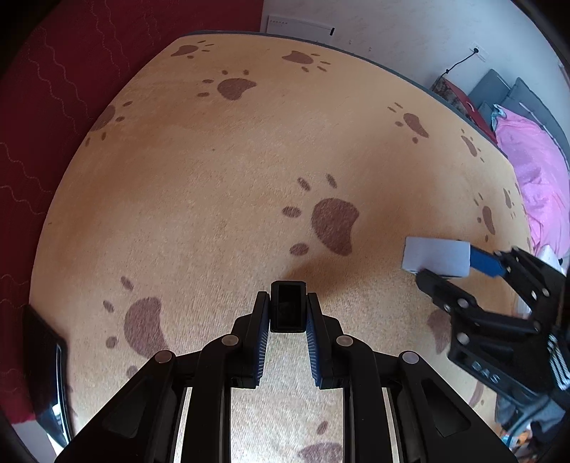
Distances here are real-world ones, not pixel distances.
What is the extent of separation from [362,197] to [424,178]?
0.304 feet

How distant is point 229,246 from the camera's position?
0.14m

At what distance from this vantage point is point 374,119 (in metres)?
0.20

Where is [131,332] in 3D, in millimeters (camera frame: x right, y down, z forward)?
(-107, 63, 116)

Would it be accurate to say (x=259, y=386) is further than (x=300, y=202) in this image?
No

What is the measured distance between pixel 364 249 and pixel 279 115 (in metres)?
0.14

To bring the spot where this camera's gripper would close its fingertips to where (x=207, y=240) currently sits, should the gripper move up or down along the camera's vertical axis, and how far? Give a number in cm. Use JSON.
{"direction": "up", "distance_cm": 3.6}

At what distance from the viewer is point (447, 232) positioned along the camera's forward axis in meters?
0.18

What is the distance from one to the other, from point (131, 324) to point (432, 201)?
0.935 ft

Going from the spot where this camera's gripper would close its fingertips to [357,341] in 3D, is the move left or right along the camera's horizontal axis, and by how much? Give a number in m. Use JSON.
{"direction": "right", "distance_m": 0.029}

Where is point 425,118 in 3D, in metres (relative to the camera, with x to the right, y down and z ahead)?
(0.199, -0.175, 0.229)

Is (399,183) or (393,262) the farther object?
(399,183)

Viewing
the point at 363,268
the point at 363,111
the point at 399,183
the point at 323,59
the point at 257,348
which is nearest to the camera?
the point at 257,348

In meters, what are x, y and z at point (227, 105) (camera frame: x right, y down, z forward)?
(-0.056, -0.131, 0.176)

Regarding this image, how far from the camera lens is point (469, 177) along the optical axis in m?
0.22

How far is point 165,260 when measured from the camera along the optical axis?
133 mm

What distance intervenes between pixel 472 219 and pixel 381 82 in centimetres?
22.6

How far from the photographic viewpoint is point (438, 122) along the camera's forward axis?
0.24 meters

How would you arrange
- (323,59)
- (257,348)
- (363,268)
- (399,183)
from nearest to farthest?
(257,348) → (363,268) → (399,183) → (323,59)

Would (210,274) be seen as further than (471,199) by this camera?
No

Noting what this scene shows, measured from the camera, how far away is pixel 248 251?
0.14m

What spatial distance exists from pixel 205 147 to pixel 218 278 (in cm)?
10.6

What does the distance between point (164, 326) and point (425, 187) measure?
260mm

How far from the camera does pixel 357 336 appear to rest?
0.14m

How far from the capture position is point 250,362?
7.0 cm

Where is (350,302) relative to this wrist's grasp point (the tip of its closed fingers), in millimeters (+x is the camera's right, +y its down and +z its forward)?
(46, 8, 16)

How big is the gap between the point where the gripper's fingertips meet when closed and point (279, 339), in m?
0.03
